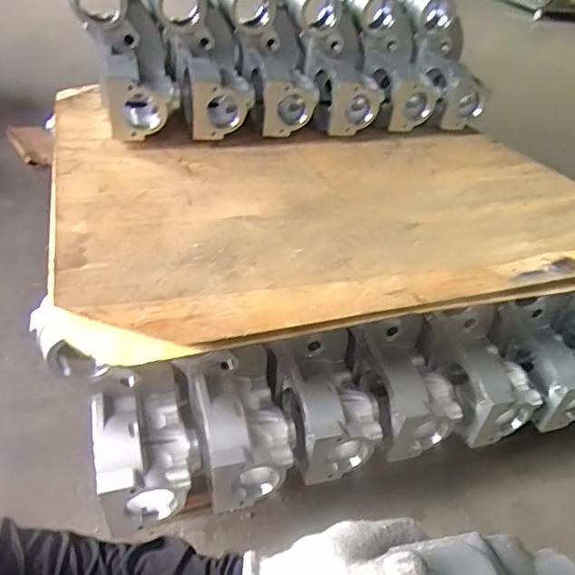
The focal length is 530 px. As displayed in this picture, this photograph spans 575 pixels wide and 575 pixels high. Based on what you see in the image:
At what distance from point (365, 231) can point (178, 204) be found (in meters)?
0.341

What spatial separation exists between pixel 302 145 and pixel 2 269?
1012 mm

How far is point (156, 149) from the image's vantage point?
1106 millimetres

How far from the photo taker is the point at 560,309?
1091mm

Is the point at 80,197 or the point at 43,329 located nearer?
the point at 43,329

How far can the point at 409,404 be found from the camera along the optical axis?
910 mm

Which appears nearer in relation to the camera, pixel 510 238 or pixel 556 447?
pixel 510 238

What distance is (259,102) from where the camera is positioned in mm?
1106

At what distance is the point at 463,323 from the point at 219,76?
677 millimetres

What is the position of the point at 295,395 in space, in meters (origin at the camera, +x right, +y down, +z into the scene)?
(0.013, 0.188, 0.915)

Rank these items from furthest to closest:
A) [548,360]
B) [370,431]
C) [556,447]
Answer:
1. [556,447]
2. [548,360]
3. [370,431]

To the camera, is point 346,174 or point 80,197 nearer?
point 80,197

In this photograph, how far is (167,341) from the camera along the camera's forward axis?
695 millimetres

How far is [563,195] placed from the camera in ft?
3.488

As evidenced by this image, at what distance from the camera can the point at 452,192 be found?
1.065 m

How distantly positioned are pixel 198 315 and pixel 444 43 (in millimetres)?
956

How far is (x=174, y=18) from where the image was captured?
3.587ft

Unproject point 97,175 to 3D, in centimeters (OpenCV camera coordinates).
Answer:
(-37.0, -21.8, 102.6)

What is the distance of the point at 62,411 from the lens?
1.190 meters

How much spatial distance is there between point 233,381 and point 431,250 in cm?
40.6

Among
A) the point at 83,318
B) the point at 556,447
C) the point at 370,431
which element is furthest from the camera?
the point at 556,447

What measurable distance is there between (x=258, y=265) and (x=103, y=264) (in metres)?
0.237

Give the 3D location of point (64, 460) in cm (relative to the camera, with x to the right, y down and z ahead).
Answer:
(-47.8, 37.1, 113.2)
